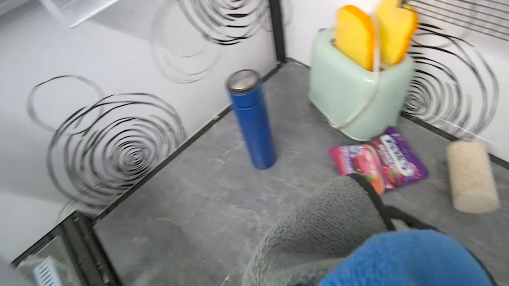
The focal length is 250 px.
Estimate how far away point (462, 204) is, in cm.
45.7
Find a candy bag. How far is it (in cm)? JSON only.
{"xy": [385, 161], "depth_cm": 51.6}
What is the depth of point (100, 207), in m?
0.657
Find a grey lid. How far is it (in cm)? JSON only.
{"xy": [243, 80], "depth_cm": 42.4}
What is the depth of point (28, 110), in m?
0.453
